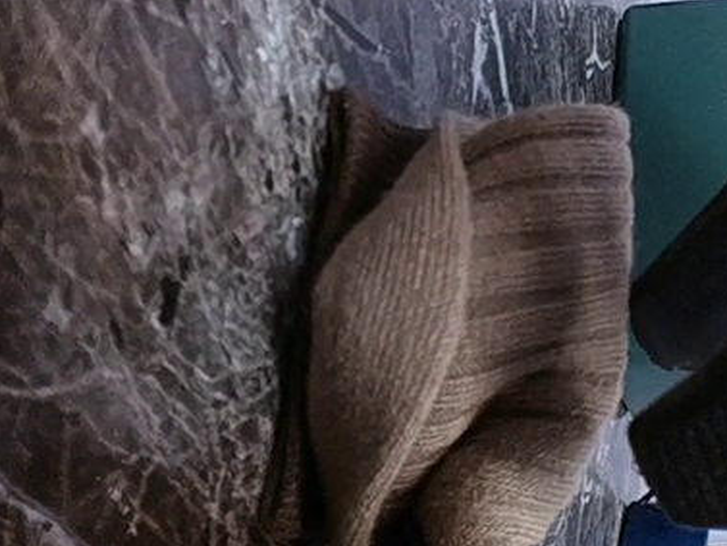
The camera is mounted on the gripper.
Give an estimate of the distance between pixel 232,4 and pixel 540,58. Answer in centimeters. 14.9 cm
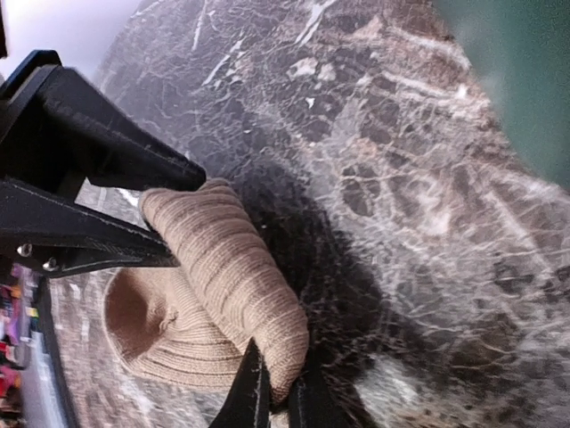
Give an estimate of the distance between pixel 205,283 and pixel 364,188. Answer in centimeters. 6.1 cm
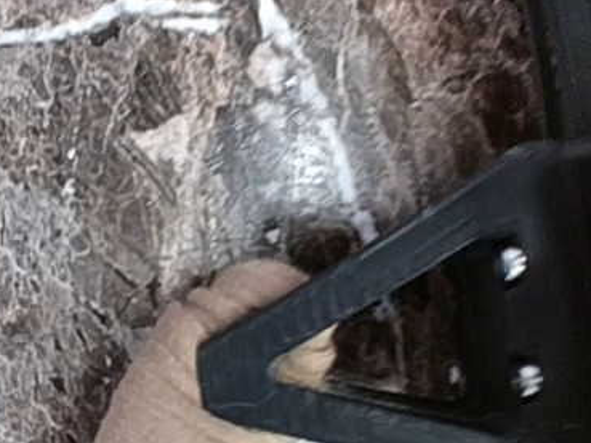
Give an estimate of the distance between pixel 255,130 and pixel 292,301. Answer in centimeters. 5.4 cm
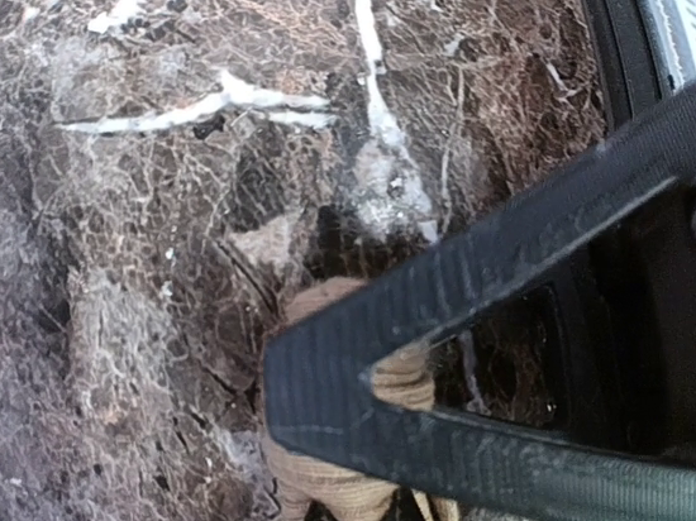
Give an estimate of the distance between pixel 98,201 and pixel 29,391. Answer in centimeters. 5.1 cm
